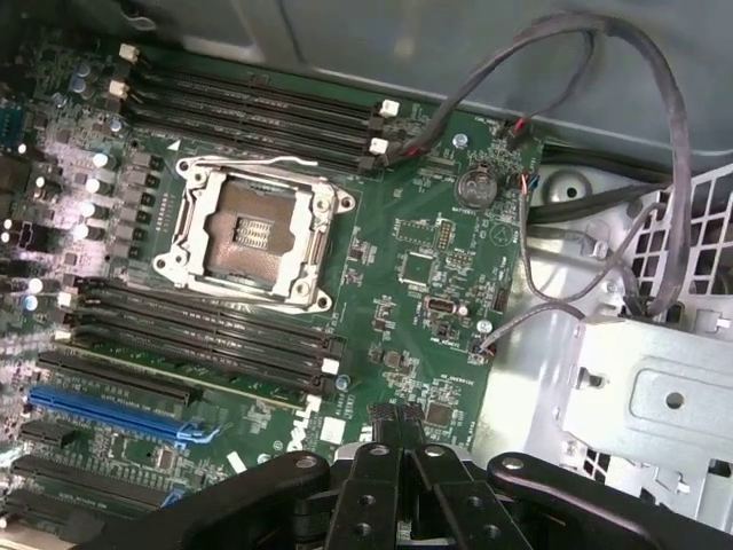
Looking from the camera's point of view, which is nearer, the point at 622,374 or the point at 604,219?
the point at 622,374

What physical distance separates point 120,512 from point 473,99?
29.9 centimetres

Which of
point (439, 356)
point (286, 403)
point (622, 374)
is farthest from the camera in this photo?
point (439, 356)

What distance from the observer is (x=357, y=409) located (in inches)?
9.69

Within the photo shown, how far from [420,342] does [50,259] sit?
216mm

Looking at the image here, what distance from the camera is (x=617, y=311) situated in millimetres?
247

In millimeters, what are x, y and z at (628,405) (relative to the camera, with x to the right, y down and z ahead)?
(94, 44, 159)

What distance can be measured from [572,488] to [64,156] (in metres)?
0.295

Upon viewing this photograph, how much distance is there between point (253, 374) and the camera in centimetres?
24.3

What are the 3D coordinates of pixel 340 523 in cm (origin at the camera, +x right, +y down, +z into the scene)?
(-0.4, 4.1, 7.6)

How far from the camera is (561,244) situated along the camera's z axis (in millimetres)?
258

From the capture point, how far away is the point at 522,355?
0.833ft

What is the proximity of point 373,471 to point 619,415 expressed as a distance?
10.8 cm

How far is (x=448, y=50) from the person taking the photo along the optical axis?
0.195m

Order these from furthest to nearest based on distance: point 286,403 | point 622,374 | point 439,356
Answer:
point 439,356 > point 286,403 > point 622,374

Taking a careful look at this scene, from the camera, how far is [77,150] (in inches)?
10.10

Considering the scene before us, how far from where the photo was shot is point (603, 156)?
255 mm

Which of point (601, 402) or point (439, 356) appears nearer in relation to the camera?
point (601, 402)

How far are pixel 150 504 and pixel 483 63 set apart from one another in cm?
27.0

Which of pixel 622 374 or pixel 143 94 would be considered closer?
pixel 622 374

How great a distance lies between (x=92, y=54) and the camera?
0.841ft

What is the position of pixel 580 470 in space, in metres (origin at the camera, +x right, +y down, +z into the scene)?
(0.119, 0.105, 0.247)

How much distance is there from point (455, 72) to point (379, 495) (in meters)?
0.192
